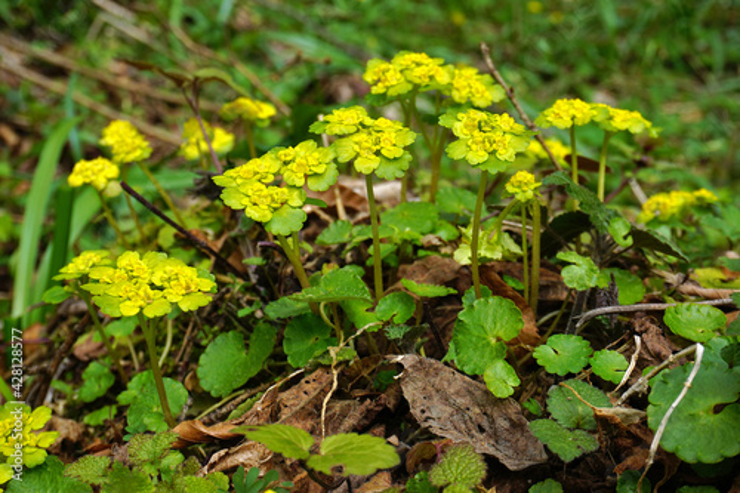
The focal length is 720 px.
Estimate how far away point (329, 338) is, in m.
0.257
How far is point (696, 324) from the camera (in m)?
0.240
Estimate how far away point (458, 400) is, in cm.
23.5
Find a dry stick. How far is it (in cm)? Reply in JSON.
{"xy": [641, 308], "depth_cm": 25.0}
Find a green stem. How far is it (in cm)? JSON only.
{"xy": [375, 240], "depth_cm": 25.1}
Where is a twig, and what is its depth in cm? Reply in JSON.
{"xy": [671, 410], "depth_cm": 20.5}
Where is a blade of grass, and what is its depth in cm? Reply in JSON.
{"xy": [36, 218], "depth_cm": 39.2}
